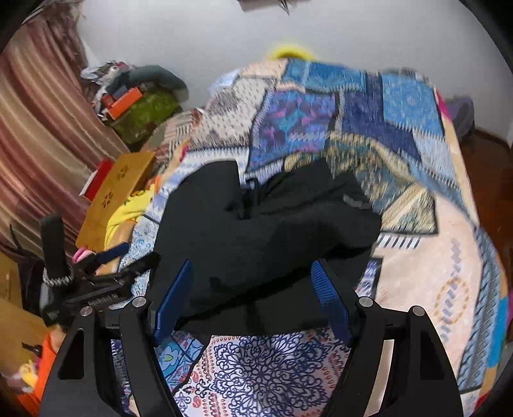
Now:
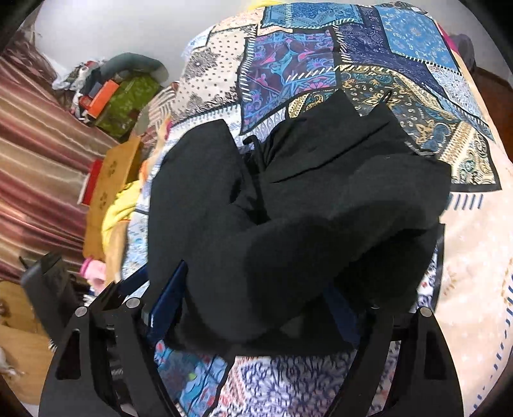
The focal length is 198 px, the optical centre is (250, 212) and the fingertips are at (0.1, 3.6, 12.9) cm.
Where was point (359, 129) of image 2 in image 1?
[327, 185]
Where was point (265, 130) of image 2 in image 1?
[265, 175]
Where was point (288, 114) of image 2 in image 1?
[284, 167]
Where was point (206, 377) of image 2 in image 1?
[182, 357]
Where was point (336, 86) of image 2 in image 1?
[323, 152]
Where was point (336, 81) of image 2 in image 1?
[324, 147]
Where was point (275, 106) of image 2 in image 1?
[276, 157]
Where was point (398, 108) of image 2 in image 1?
[362, 173]
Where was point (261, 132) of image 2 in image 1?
[261, 176]
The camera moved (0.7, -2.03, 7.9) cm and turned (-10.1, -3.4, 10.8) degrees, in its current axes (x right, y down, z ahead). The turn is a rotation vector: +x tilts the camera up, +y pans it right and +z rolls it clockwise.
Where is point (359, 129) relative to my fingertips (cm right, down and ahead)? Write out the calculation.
In image 1: (327, 185)
Lens distortion: too large to triangulate
Depth by eye ≈ 13.7 cm
Right of the camera ≈ 9.1 cm
Down from the camera ≈ -6.9 cm
From the fingertips = (right, down, depth) - fingertips = (9.1, -6.9, 13.7) - (0.1, 3.6, 12.9) = (9.0, -10.5, 0.8) cm
Is that point where the fingertips would close? no
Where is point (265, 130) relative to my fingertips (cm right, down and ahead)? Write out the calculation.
In image 1: (265, 175)
Lens distortion: small
Without the rotation = (265, 175) rotated by (10.1, 3.4, -10.8) degrees = (267, 134)
Shift in y = 134 - 130 = 4 px, too small to triangulate
Depth by eye ≈ 26.4 cm
Right of the camera ≈ 2.3 cm
Down from the camera ≈ -11.6 cm
From the fingertips = (right, down, depth) - fingertips = (2.3, -11.6, 26.4) - (0.1, 3.6, 12.9) = (2.2, -15.2, 13.5) cm
Is that point where the fingertips would close? no
